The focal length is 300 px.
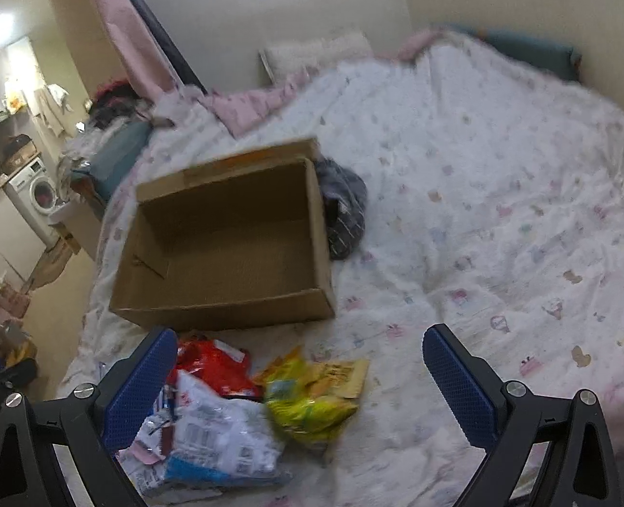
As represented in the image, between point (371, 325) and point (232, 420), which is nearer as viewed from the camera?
point (232, 420)

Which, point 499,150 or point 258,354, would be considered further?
point 499,150

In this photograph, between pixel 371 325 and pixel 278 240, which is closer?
pixel 371 325

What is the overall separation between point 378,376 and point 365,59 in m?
1.221

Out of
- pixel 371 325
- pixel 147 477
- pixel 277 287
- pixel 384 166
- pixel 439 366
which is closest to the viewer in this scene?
pixel 439 366

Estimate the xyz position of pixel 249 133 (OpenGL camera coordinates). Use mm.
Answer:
(-192, 370, -854)

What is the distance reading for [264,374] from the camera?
0.945ft

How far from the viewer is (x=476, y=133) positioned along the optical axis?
53.0 cm

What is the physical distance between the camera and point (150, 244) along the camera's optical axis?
1.381 feet

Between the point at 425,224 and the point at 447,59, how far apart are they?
33.14 inches

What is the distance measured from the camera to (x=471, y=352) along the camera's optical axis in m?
0.253

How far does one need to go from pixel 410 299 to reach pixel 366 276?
66mm

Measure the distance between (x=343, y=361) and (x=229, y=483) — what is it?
16.8cm

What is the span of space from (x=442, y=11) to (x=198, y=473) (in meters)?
1.848

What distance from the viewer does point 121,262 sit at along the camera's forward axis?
0.350 meters

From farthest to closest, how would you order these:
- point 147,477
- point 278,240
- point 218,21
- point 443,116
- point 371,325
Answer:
1. point 218,21
2. point 443,116
3. point 278,240
4. point 371,325
5. point 147,477

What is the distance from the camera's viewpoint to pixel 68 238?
903mm

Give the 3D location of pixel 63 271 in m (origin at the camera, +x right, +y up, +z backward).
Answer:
(-1.830, -0.151, -1.631)

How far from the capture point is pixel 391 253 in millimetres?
385

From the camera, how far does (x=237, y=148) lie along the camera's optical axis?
0.783 m

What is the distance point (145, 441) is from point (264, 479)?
112mm

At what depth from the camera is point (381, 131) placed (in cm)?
62.0

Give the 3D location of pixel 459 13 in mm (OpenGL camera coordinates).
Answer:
(733, 1145, -950)
